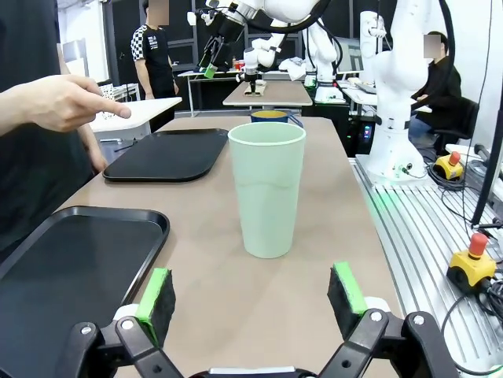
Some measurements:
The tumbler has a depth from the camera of 0.31 meters.
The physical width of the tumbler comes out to 0.07 meters.
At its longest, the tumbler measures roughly 0.17 meters.
